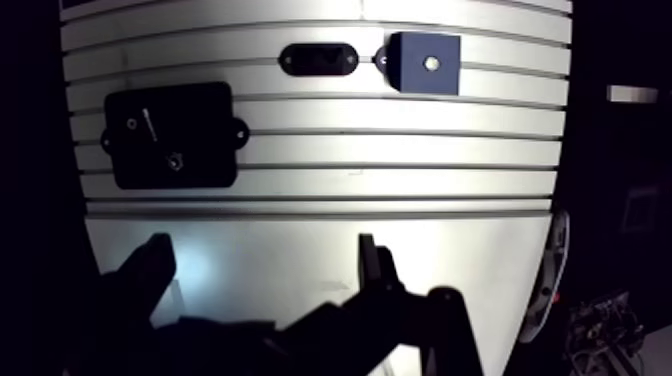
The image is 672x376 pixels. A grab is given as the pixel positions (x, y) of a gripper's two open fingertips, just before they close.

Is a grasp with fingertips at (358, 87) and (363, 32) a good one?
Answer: No

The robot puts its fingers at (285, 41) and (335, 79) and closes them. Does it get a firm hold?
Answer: No

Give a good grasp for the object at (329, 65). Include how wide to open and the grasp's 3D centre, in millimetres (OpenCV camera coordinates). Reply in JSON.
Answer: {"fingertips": [[315, 32], [315, 87]], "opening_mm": 76, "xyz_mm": [-22, -184, 486]}

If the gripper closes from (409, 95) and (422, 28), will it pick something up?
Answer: Yes

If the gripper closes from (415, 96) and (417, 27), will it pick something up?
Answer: Yes

